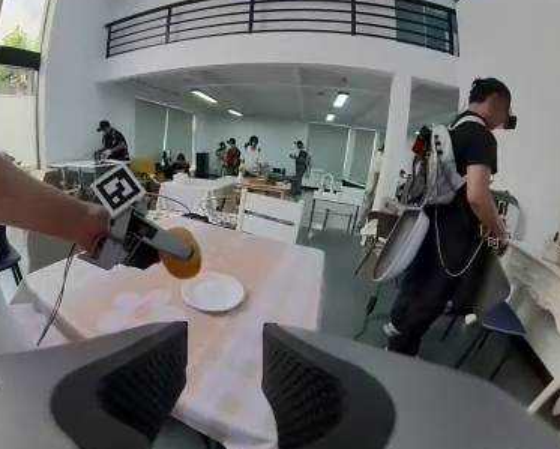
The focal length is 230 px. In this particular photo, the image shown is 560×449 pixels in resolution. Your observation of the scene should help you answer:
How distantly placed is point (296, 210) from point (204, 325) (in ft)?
2.728

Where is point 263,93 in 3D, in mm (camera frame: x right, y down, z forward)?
(-289, -3023, 4824)

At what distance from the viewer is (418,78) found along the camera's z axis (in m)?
2.768

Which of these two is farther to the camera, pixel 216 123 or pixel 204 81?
pixel 216 123

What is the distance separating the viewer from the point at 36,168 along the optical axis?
261.1 centimetres

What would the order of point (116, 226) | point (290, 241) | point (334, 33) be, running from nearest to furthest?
point (116, 226)
point (290, 241)
point (334, 33)

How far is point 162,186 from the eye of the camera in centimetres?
217.1

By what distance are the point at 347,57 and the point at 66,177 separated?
4.718 metres

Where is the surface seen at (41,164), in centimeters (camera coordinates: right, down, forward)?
(-426.9, -109.1, 264.0)

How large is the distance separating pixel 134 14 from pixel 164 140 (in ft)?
11.059

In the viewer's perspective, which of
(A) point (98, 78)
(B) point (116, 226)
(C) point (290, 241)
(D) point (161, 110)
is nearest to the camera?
(B) point (116, 226)

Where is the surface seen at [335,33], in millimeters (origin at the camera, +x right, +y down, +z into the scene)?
(926, -2702, 2722)

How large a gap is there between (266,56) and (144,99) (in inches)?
145.64

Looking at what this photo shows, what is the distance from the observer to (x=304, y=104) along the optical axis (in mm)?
5325

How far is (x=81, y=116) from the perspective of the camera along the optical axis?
3.109 meters

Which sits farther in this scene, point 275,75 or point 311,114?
point 311,114

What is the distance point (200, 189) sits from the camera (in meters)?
2.134

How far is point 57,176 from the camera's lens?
251.6cm

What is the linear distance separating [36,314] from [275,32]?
402.6 centimetres

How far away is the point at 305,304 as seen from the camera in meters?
0.559

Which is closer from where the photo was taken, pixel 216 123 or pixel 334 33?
pixel 334 33

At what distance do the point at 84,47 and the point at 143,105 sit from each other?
2.070 meters

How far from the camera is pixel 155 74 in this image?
330.2cm
